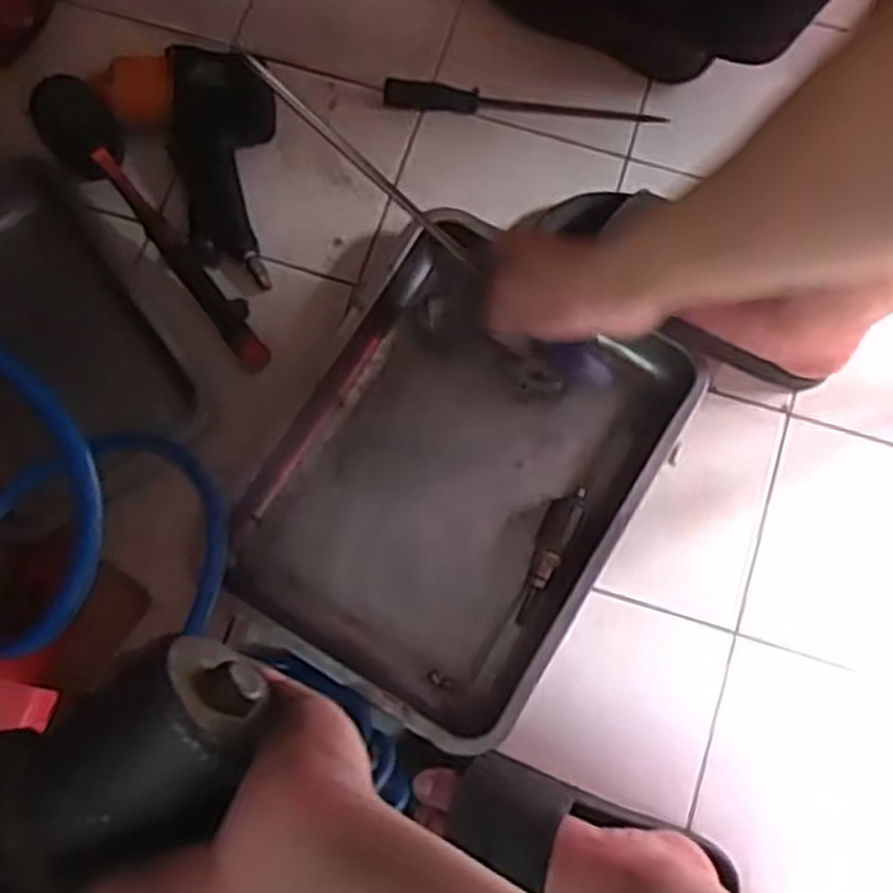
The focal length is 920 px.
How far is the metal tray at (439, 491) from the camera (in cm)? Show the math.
Edges: (670, 339), (435, 746)
Actual size across the view ≈ 39.6 cm
Apparent size = √((670 − 435)² + (746 − 339)²) = 470 px
Distance = focal length × actual size / apparent size = 920 × 39.6 / 470 = 77.5 cm
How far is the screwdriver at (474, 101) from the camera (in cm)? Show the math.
Edges: (382, 92), (667, 119)
Actual size across the view ≈ 27.3 cm
Apparent size = √((667 − 382)² + (119 − 92)²) = 286 px
Distance = focal length × actual size / apparent size = 920 × 27.3 / 286 = 87.8 cm
